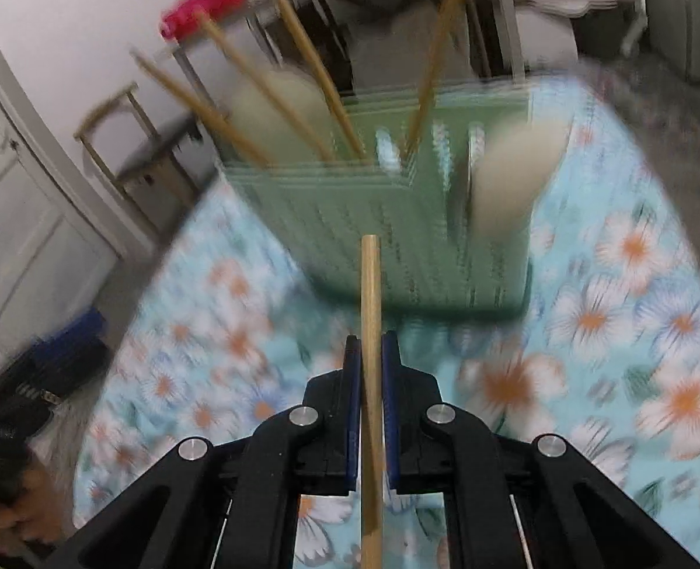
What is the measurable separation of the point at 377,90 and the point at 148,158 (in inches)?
36.76

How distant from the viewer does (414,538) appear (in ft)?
0.530

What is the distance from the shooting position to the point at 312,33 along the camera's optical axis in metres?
1.567

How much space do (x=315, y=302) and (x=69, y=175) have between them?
5.239ft

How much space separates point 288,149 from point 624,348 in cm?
23.8

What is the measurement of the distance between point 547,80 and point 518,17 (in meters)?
1.311

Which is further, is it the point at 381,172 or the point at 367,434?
the point at 381,172

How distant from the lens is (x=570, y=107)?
30.8cm

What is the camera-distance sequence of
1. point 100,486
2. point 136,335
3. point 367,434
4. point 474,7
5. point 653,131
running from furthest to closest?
point 474,7
point 653,131
point 136,335
point 100,486
point 367,434

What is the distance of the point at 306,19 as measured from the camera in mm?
1522

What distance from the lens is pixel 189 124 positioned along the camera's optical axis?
1.267m

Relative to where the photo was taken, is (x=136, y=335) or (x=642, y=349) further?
(x=136, y=335)

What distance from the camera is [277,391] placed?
0.250 m

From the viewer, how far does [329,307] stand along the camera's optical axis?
279mm

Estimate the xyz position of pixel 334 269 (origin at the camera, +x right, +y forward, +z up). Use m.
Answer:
(-0.010, 0.243, 0.010)

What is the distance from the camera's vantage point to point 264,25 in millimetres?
1406

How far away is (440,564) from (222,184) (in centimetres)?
52.5

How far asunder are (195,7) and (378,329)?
126.5 centimetres

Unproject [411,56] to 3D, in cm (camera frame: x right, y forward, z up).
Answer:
(23.6, 120.4, 89.9)

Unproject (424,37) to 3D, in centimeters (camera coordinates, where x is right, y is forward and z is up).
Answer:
(29.0, 116.4, 98.0)

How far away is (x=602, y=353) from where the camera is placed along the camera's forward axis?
178mm

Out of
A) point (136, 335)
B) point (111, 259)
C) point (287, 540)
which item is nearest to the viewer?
point (287, 540)

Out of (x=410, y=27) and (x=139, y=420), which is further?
(x=410, y=27)
